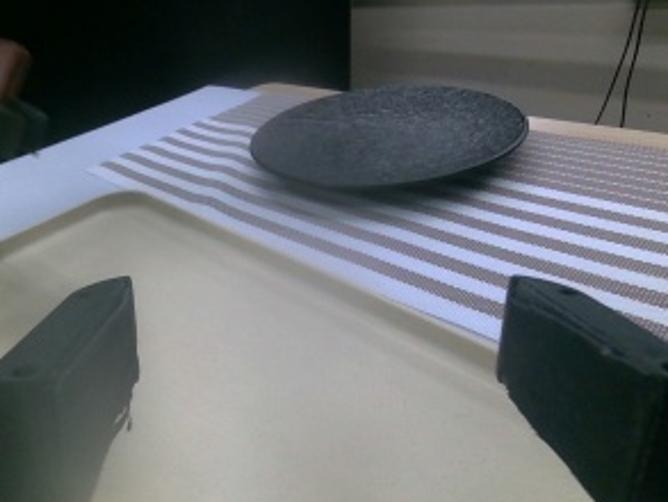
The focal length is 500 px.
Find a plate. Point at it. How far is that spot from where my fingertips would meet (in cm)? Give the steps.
Where the fingertips would meet: pixel (312, 302), depth ≈ 11.2 cm
Plate: pixel (400, 135), depth ≈ 40.3 cm
Forward = object depth - fingertip depth = 40.3 - 11.2 = 29.1 cm
Right of the fingertips ≈ 9.5 cm
Down from the fingertips ≈ -11.8 cm
Distance = sqrt(forward^2 + right^2 + down^2) = sqrt(29.1^2 + 9.5^2 + (-11.8)^2) = 32.8 cm
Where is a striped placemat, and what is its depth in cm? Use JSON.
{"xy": [614, 220], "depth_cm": 27.9}
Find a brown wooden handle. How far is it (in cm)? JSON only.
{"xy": [5, 62], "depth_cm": 24.6}
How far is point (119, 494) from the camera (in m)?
0.18
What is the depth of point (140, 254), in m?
0.32
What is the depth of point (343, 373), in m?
0.21
